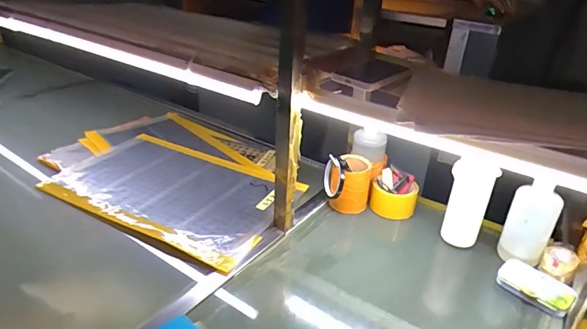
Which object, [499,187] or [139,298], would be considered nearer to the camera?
[139,298]

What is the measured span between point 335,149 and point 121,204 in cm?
49.7

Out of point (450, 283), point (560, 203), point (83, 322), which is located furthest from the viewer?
point (450, 283)

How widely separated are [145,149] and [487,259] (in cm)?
77.3

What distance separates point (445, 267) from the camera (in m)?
0.82

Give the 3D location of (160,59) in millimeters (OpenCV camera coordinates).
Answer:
(-226, -180, 711)

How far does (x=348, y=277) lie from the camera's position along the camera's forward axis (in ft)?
2.45

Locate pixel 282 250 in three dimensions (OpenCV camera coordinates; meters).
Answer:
(-0.020, 0.159, 0.769)

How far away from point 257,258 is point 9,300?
1.229 ft

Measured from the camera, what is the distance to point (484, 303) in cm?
81.1

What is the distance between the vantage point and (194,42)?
733 millimetres

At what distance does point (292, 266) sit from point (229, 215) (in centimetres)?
17.7

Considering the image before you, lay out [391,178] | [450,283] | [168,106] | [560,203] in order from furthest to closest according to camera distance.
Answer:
[168,106]
[391,178]
[450,283]
[560,203]

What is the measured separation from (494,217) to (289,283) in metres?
0.40

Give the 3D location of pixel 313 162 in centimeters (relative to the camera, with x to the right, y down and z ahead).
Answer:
(4.8, -0.5, 102.1)

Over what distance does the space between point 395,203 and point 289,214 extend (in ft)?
0.76

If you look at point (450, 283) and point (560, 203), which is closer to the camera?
point (560, 203)

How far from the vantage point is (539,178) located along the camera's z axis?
0.71 meters

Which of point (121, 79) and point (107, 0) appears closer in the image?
point (107, 0)

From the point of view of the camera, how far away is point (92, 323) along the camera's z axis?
600mm

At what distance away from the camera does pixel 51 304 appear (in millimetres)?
612

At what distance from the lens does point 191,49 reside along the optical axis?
2.383ft

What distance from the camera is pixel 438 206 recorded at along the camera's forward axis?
87.5cm
